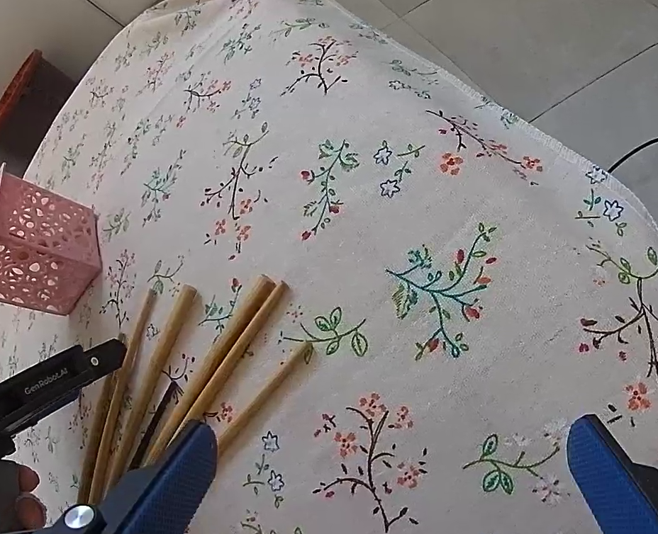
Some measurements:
The actual distance between pixel 279,114 and the chopsticks near 225,345 is close to 135 mm.
The vector from pixel 73,20 to pixel 321,95 has a length of 1113 mm.
The distance from the camera to pixel 66,149 is 428 mm.
The actual distance between pixel 320,154 and pixel 163,208 is close to 126 mm.
Given pixel 522,410 and the chopsticks near 225,345, the farther one from the lens is the chopsticks near 225,345.
The z-distance from the camera to pixel 279,114 is 248 mm.
Weighing pixel 320,154 against pixel 73,20 for camera distance, the nearer is pixel 320,154.
